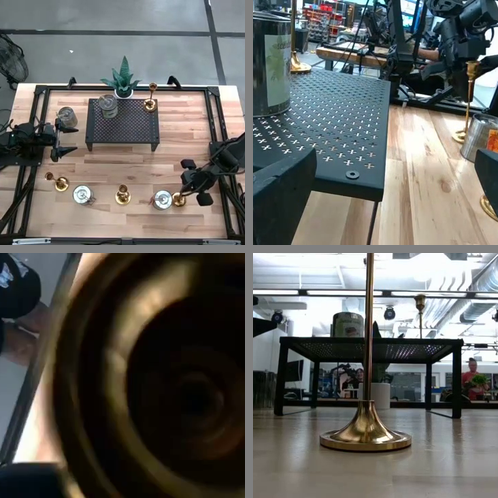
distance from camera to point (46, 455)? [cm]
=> 24.1 cm
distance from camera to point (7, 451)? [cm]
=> 26.2 cm
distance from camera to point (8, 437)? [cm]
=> 26.7 cm
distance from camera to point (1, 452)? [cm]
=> 26.6 cm
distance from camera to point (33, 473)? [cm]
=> 3.7 cm
